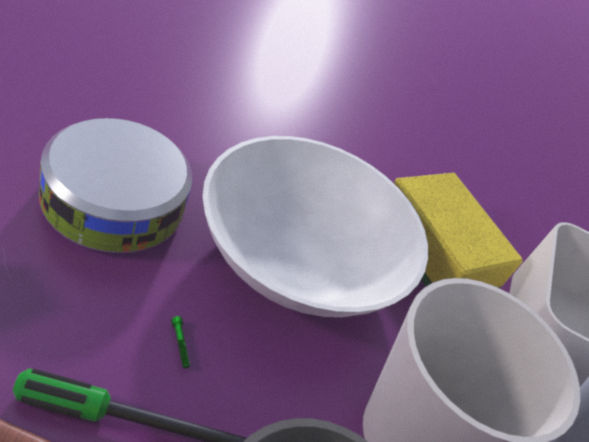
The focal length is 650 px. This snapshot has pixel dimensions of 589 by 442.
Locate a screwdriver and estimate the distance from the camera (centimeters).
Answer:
(101, 405), 29.3 centimeters

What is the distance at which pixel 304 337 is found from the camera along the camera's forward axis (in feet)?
1.223

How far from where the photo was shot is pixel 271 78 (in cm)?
54.8

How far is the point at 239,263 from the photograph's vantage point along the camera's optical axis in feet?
1.116

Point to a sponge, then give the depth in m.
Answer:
[458, 232], 0.425 m

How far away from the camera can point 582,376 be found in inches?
15.07

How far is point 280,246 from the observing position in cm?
41.1

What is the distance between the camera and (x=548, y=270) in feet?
1.320

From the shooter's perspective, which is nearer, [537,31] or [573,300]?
[573,300]

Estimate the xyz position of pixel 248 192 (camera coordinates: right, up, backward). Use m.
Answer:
(-0.030, 0.018, -0.419)

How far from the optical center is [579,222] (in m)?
0.545

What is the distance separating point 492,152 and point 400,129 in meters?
0.091

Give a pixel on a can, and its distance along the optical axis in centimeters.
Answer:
[113,185], 35.9 centimeters

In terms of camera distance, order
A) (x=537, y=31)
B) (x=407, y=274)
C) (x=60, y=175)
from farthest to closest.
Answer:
(x=537, y=31), (x=407, y=274), (x=60, y=175)

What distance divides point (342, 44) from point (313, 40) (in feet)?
0.105

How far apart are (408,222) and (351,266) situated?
4.6cm

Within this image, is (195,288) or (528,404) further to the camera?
(195,288)

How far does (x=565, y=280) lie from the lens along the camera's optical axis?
469 millimetres

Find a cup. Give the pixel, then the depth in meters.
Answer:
(473, 371), 0.348 meters

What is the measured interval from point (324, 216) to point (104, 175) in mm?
150

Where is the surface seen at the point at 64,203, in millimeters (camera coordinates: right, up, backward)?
(-123, 9, -347)
